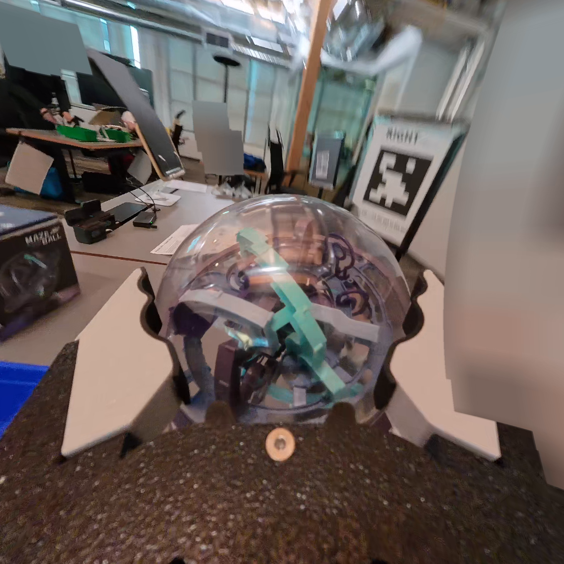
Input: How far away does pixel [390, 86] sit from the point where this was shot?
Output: Depth: 372 centimeters.
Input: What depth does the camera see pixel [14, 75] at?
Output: It's roughly 247 centimeters from the lens.
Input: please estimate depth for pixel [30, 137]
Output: 247 centimeters or so.
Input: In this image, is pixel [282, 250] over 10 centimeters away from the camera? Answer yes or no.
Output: Yes.
